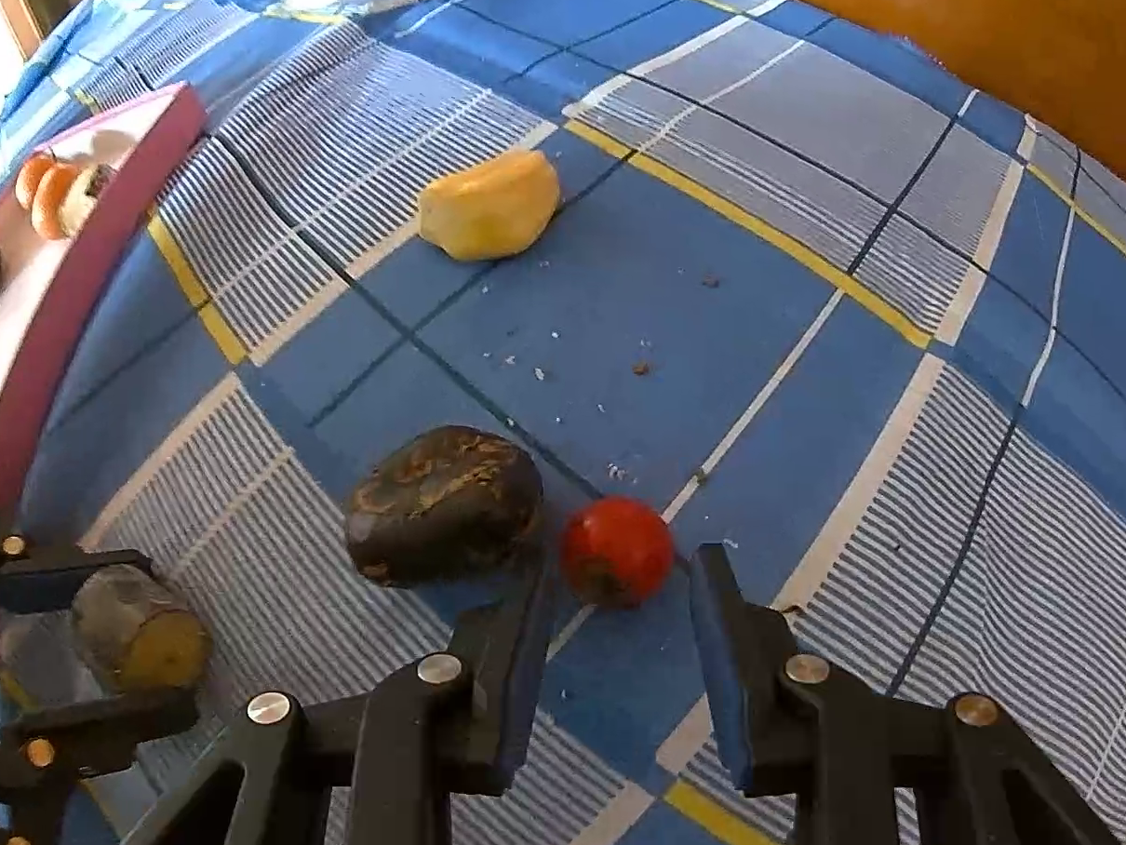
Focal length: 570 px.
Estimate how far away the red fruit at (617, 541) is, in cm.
13.1
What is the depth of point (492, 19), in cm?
25.8
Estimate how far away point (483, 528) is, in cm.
10.9
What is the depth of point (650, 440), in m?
0.16
